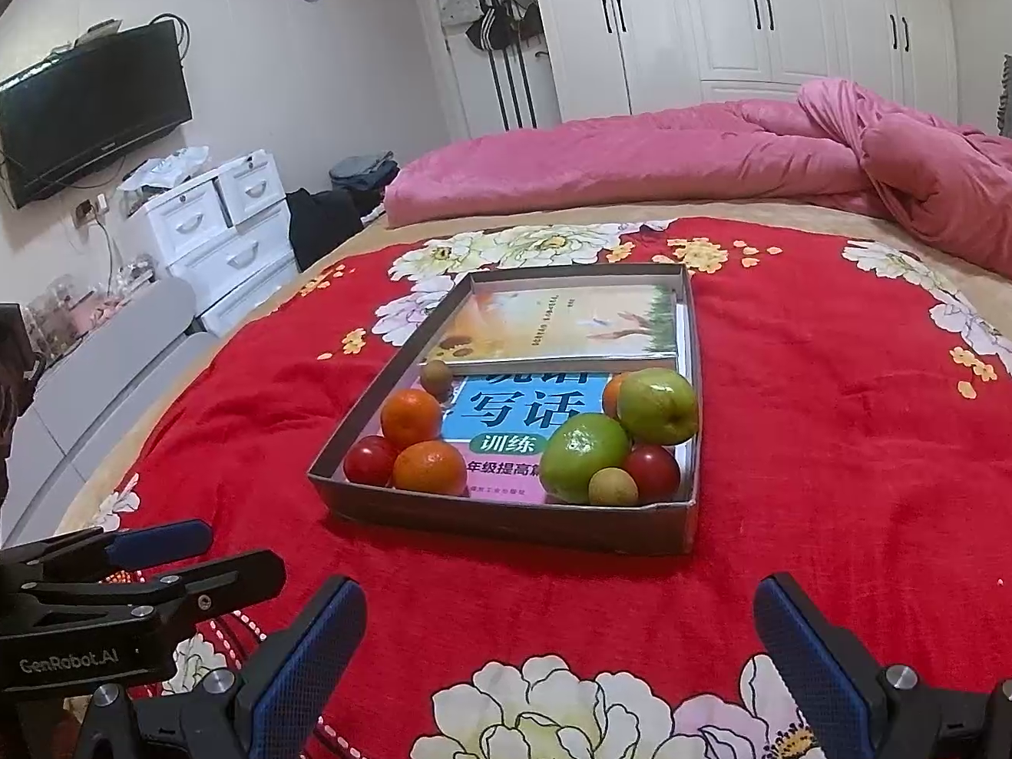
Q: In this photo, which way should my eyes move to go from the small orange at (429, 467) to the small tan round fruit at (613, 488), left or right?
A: right
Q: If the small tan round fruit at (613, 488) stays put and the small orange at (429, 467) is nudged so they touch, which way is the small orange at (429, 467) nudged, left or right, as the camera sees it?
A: right
